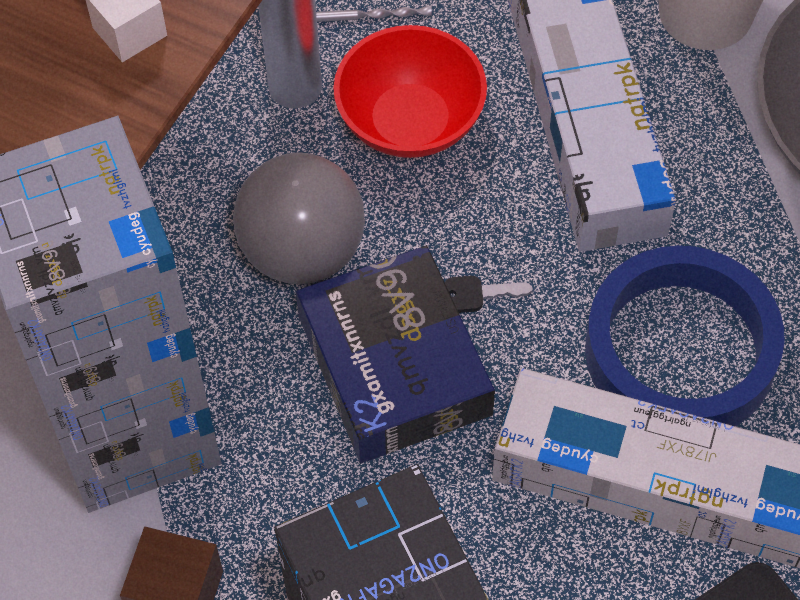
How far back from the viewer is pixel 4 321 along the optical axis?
0.965m

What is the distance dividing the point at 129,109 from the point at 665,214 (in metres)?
0.286

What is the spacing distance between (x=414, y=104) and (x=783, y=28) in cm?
20.1

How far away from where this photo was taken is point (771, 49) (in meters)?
0.989

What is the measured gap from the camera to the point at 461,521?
90.7 cm

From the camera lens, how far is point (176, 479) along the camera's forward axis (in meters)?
0.917

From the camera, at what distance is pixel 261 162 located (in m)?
1.008

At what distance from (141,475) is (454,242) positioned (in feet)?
0.684

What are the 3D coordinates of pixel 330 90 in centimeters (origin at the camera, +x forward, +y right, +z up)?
(103.1, -3.8, 11.5)

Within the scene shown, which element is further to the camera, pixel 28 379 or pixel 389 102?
pixel 389 102

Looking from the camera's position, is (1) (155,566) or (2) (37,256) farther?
(1) (155,566)

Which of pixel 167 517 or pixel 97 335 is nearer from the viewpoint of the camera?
pixel 97 335

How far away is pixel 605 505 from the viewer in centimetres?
90.0

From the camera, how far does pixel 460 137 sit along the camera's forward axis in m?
0.983

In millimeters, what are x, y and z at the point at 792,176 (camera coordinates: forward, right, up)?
(1002, 210, 66)

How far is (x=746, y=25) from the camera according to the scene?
1.030 m

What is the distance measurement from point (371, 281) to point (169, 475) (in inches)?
5.45
